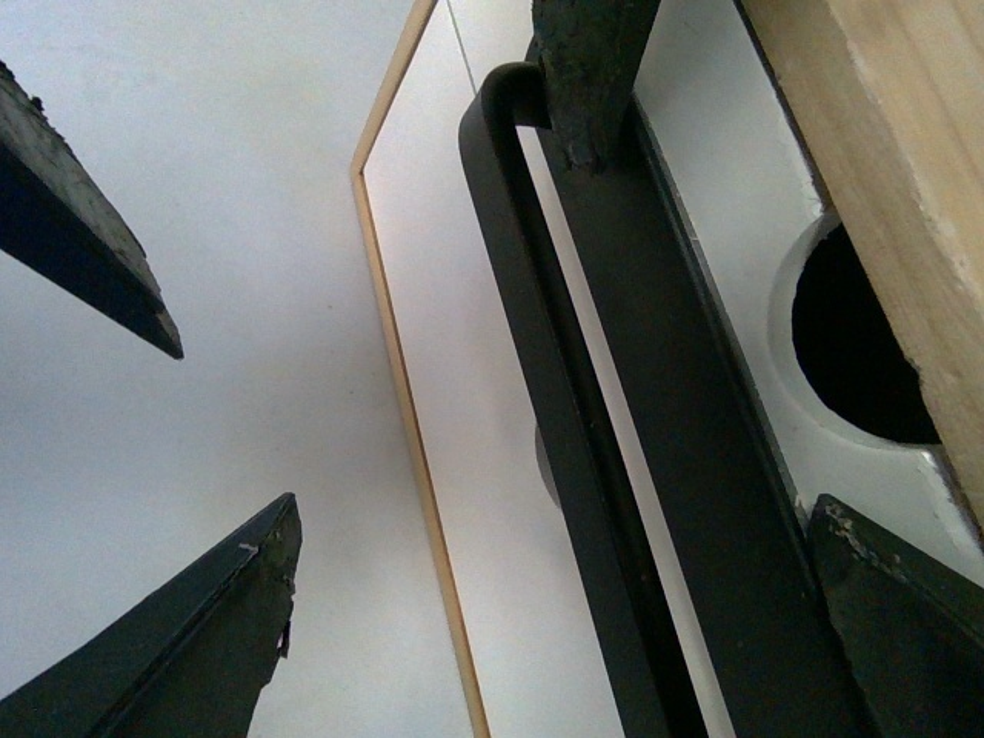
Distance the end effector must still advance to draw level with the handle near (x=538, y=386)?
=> ~0.020 meters
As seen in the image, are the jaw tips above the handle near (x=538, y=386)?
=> no
